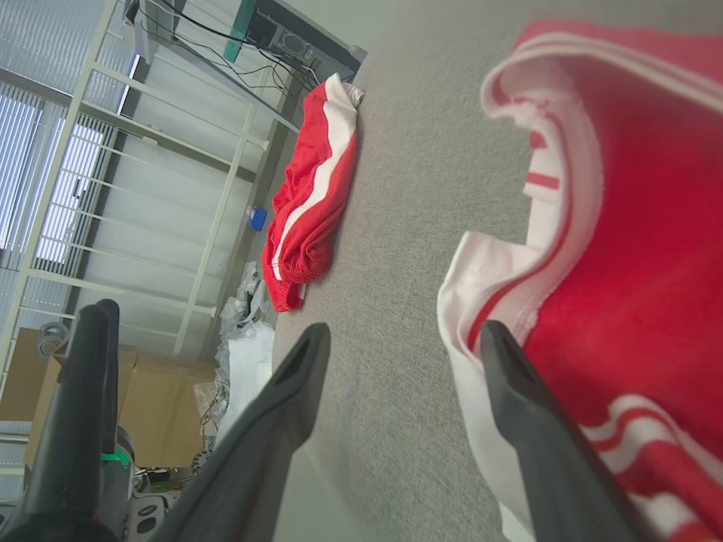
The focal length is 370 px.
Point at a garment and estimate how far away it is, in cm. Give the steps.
Pixel: (303, 189)
Edge pixels: (280, 310), (340, 80)
Size in the image = √((340 - 280)² + (310 - 80)²) = 238 px
Actual size ≈ 24.6 cm
Distance = focal length · actual size / size in the image = 370 · 24.6 / 238 = 38.2 cm
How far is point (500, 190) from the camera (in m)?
0.170
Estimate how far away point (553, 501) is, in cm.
6.3
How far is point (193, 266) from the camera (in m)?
2.575
